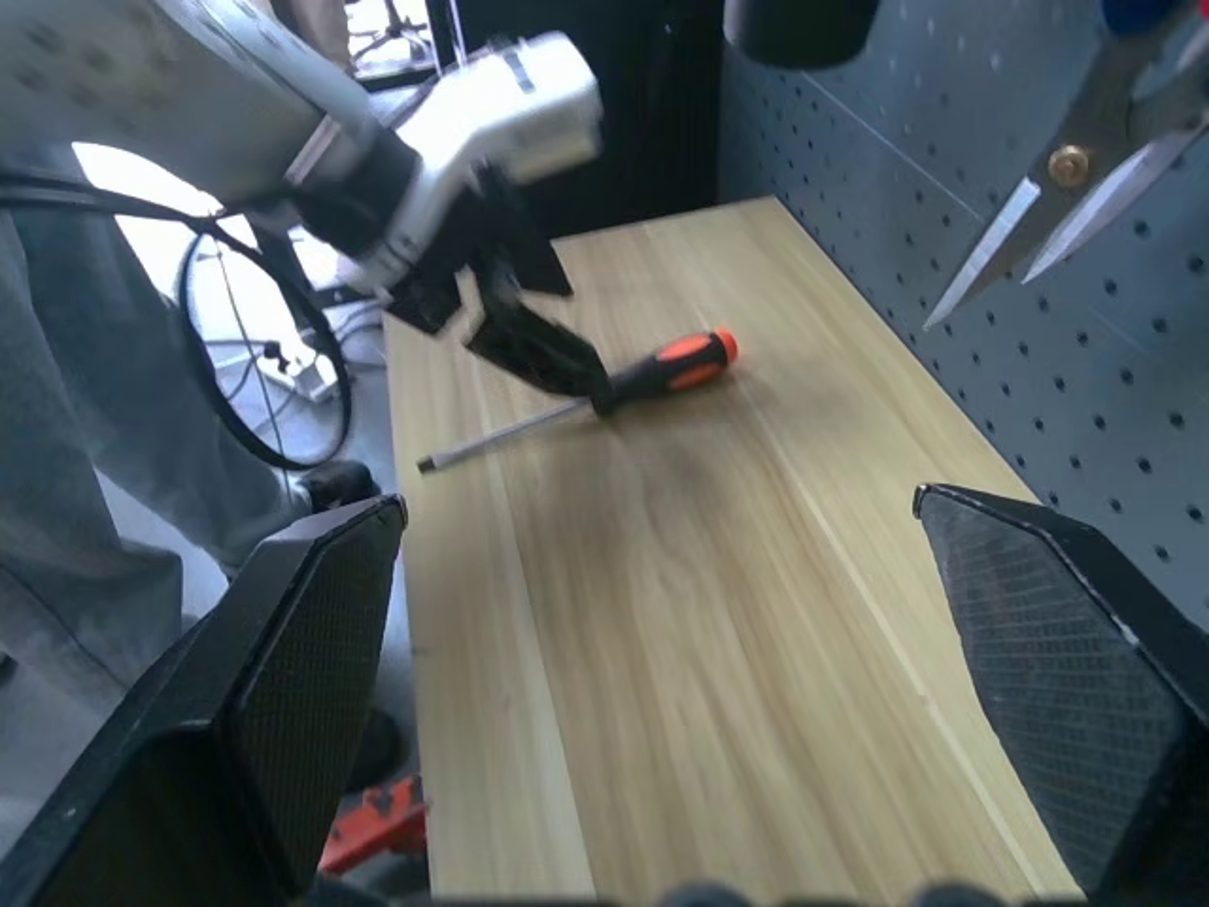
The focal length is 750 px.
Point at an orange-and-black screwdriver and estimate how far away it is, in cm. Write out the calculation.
Location: (694, 359)
Edges: (420, 470), (735, 343)
Size in the image = √((735 − 420)² + (470 − 343)²) = 340 px
Real size ≈ 18.0 cm
Distance from the camera = focal length × real size / size in the image = 750 × 18.0 / 340 = 39.7 cm
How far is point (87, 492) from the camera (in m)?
0.74
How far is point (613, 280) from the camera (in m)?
0.49
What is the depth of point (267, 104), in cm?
22.5
